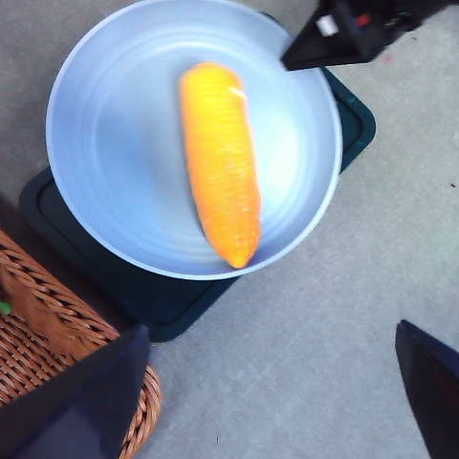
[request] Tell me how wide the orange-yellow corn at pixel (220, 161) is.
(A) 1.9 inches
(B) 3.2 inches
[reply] (A)
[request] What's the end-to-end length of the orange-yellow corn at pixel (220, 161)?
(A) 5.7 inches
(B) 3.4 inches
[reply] (A)
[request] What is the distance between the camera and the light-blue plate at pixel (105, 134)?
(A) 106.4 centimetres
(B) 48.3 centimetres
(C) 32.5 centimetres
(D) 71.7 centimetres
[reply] (C)
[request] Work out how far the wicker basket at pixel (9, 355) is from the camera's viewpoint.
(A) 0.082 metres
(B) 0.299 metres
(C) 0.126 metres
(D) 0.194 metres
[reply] (B)
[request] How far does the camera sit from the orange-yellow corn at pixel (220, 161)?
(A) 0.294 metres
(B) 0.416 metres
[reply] (A)
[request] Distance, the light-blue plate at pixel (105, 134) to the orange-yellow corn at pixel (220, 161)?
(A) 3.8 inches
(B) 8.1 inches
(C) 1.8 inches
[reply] (A)
